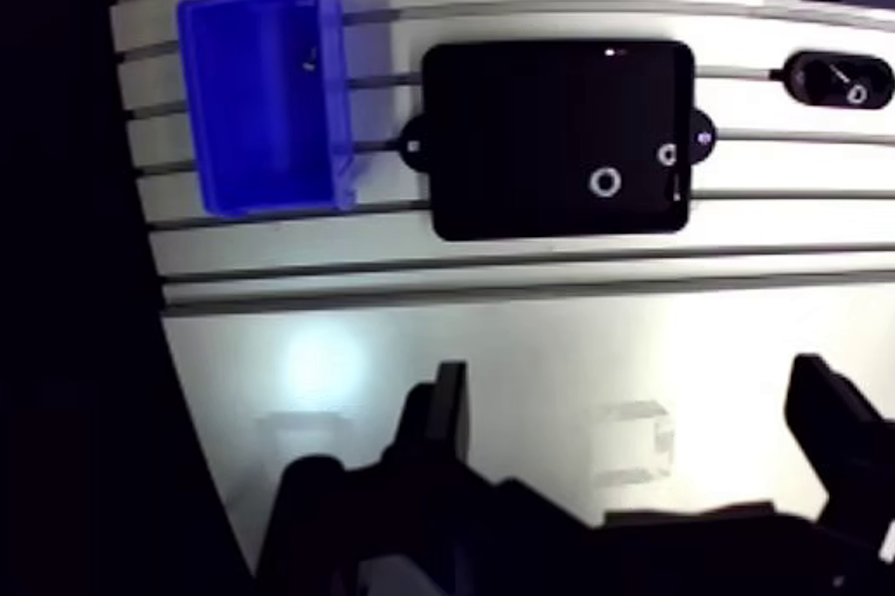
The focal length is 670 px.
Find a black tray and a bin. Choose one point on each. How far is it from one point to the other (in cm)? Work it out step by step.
Black tray: at (511, 120), depth ≈ 48.1 cm
Bin: at (260, 191), depth ≈ 46.6 cm
Offset across the image ≈ 19.4 cm
Depth offset = 48.1 − 46.6 = 1.5 cm
Distance = √(offset across the image² + depth offset²) = √(19.4² + 1.5²) = 19.5 cm
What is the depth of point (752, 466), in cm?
63.5
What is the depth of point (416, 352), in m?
0.559
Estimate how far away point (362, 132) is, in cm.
48.9
